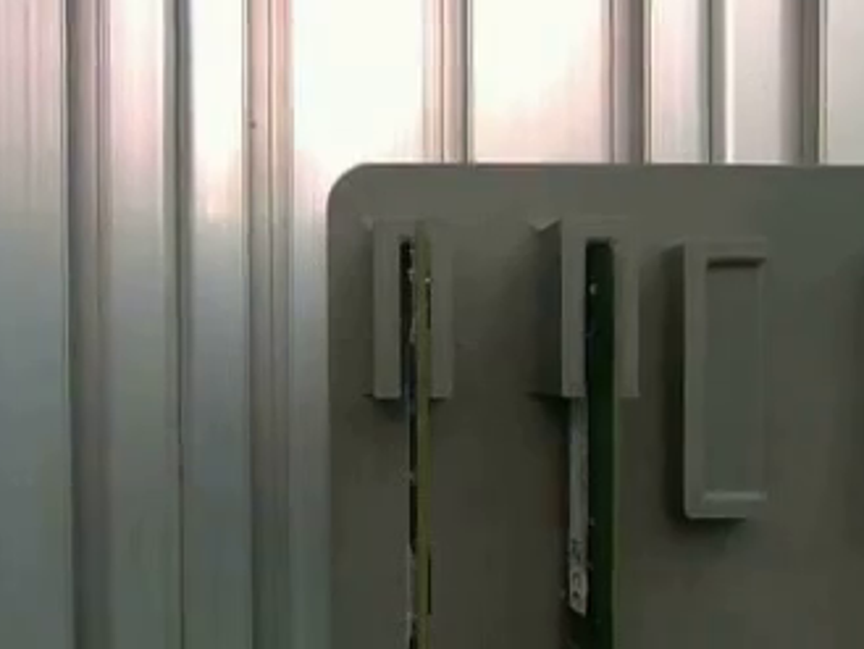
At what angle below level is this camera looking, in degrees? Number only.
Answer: 85
